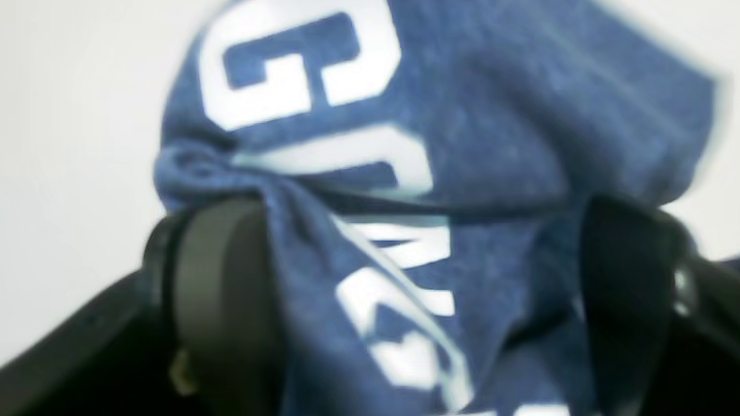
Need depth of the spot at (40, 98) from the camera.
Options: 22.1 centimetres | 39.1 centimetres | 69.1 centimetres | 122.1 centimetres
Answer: 22.1 centimetres
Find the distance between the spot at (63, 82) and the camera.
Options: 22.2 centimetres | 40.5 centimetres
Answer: 22.2 centimetres
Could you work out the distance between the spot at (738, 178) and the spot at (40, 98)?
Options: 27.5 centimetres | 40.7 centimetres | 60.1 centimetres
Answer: 27.5 centimetres
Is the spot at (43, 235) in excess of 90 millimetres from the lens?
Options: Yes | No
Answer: Yes
